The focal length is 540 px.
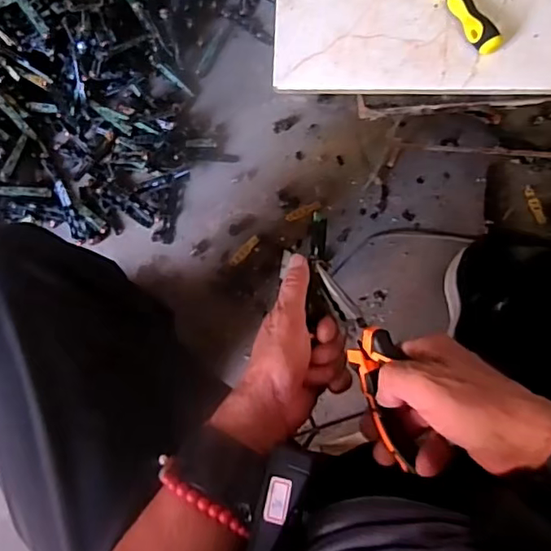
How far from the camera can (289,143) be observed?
0.890 meters

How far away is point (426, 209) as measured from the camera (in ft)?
2.852

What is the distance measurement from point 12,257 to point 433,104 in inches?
13.83

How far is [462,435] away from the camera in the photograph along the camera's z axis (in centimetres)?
33.5

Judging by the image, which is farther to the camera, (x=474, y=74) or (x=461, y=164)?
(x=461, y=164)

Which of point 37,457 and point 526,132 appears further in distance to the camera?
point 526,132

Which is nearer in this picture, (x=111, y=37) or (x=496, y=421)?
(x=496, y=421)

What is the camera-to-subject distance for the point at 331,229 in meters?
0.862

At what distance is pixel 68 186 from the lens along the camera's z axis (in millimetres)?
871

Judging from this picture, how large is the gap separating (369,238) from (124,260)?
0.393m

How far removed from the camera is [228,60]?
90.6 centimetres

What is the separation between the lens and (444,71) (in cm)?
43.0

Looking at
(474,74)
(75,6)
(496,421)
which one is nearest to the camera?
(496,421)

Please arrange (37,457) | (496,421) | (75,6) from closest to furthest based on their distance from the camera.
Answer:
(496,421)
(37,457)
(75,6)

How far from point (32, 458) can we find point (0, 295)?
10.8cm

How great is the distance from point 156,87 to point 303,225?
1.165 ft

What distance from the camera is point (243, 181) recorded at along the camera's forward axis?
2.884ft

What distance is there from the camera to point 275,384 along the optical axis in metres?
0.395

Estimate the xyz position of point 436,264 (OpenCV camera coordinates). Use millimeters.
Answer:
(250, -25, 851)

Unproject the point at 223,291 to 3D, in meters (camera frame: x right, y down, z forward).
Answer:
(-0.082, 0.018, 0.869)

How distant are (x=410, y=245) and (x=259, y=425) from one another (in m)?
0.545

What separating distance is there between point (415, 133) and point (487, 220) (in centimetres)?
18.3

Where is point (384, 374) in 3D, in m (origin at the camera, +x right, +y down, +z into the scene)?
(0.071, 0.061, 0.370)
